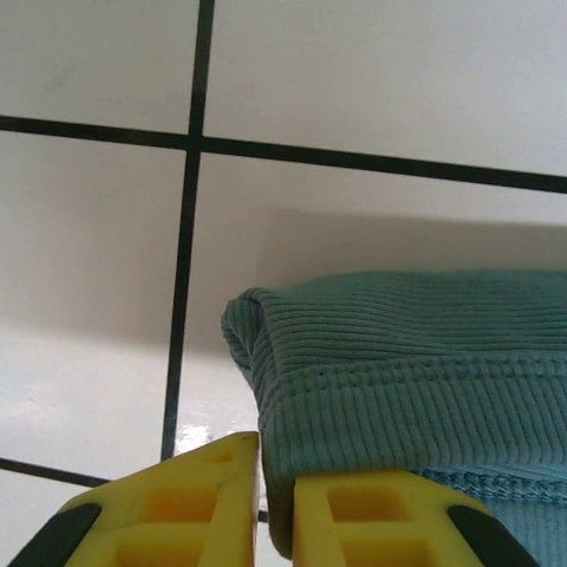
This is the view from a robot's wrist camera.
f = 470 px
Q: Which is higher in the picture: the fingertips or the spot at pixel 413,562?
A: the fingertips
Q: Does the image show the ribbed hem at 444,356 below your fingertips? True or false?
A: false
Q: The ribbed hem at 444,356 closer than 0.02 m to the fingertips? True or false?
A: false
